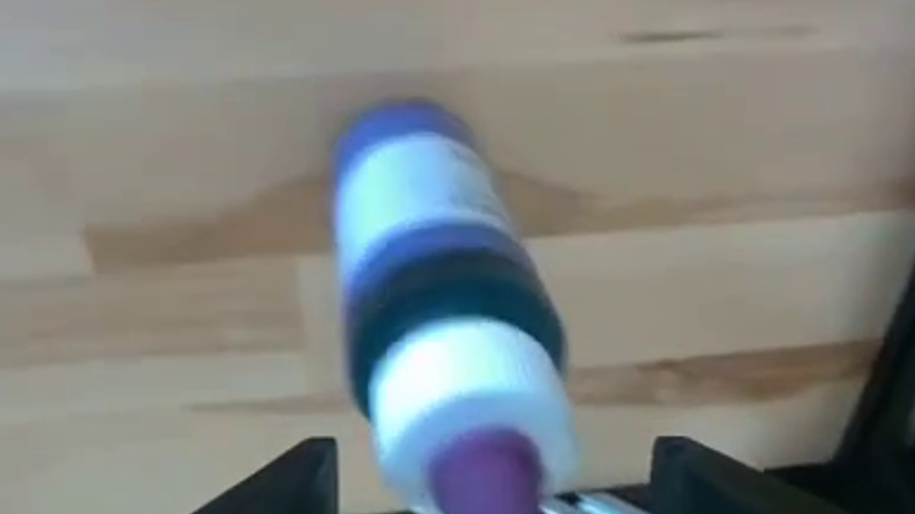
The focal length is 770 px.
Question: How far left or right should I steer the arm to line up with the blue-and-white bottle located at 442,385, in centimeters?
Answer: left 1.0

